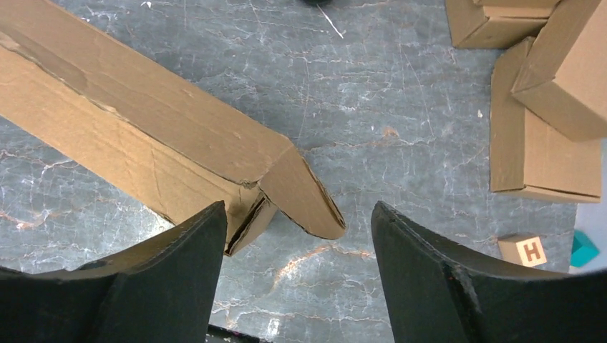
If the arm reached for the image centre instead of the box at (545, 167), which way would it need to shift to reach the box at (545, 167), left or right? Right.
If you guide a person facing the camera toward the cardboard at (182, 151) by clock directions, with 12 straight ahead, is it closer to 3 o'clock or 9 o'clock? 3 o'clock.
